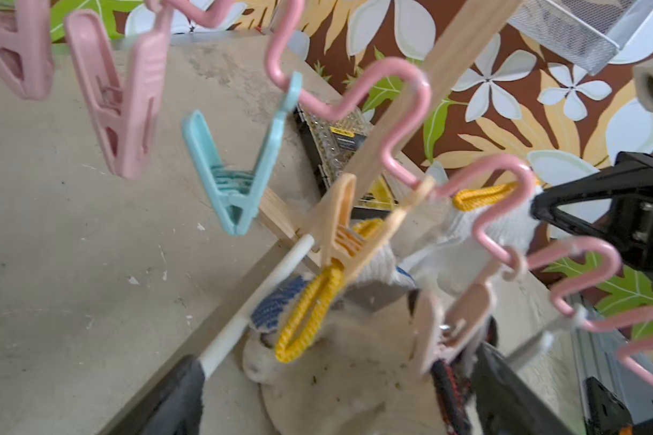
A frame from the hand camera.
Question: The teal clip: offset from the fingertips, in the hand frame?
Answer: Left: 42 mm, up: 19 mm, forward: 59 mm.

